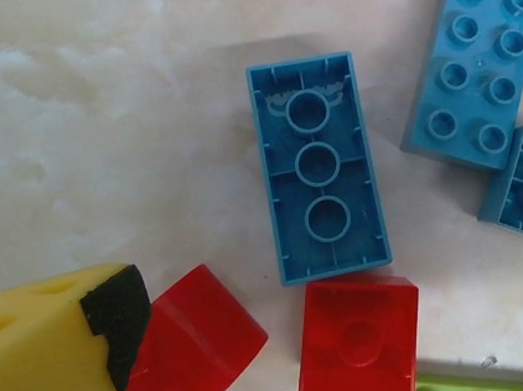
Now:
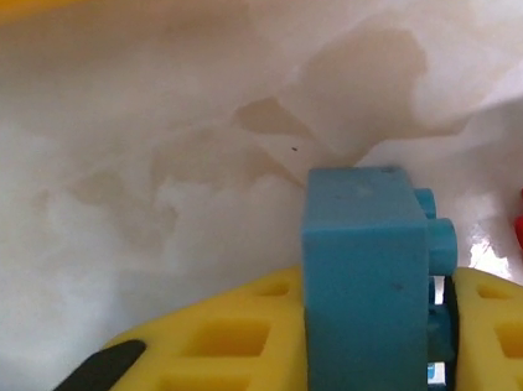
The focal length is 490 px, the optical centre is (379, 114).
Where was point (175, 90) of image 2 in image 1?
out of view
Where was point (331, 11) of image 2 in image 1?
out of view
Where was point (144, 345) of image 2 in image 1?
on the gripper
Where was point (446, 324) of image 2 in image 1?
on the gripper
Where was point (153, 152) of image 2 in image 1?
out of view
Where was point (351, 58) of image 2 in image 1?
out of view
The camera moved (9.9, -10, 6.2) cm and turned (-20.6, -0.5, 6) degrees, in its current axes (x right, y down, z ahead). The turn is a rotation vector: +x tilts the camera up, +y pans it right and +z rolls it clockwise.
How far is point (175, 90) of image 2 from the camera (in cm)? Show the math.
Match in image 1: out of view, so can't triangulate
Estimated depth ≈ 9.6 cm
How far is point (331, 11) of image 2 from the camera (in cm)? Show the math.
Match in image 1: out of view, so can't triangulate
Estimated depth ≈ 9.7 cm
